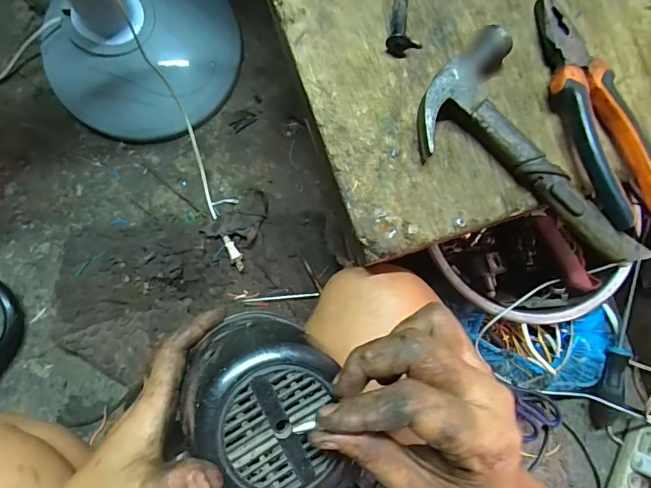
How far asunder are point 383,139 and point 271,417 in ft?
0.743

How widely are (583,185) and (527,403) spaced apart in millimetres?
401

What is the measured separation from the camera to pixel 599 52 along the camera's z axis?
36.8 cm

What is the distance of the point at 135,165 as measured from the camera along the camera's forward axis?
0.662 metres

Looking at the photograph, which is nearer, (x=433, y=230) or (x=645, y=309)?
(x=433, y=230)

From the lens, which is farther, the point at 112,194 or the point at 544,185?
the point at 112,194

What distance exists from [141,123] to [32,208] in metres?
0.210

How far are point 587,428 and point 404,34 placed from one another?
627 mm

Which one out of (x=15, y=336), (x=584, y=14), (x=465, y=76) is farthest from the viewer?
(x=15, y=336)

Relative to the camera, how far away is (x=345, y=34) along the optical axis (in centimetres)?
35.6

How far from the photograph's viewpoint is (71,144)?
660 millimetres

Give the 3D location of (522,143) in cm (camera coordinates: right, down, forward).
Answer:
(14.9, -7.5, 33.7)

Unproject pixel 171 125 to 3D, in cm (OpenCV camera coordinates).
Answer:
(-23.5, -17.9, 66.0)

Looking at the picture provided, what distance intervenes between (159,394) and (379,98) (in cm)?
27.1

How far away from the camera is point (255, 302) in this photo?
629 millimetres

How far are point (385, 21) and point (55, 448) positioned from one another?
42.8cm

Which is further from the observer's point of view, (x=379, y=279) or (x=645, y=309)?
(x=645, y=309)

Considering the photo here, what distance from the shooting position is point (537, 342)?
603 millimetres

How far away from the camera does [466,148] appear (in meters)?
0.354

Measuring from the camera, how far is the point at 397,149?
34.8cm

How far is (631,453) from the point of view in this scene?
62.3cm

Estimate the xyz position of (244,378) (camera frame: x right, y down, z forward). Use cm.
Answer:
(-4.2, 7.0, 21.9)

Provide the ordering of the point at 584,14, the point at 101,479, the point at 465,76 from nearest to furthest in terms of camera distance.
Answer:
the point at 101,479 → the point at 465,76 → the point at 584,14
